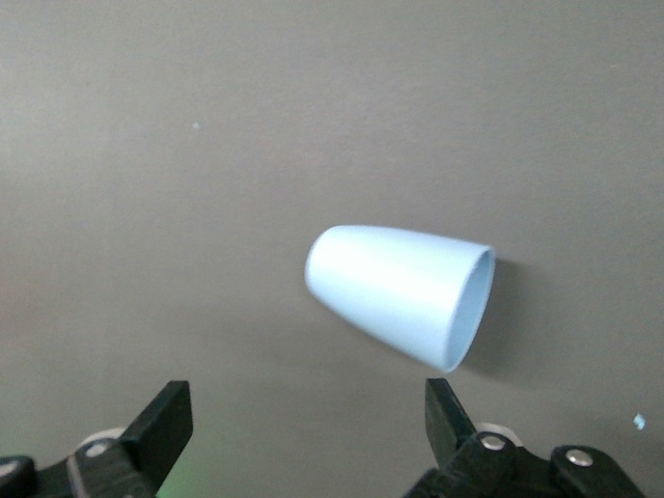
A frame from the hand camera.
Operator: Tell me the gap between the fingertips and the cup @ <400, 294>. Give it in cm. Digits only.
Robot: 8.6
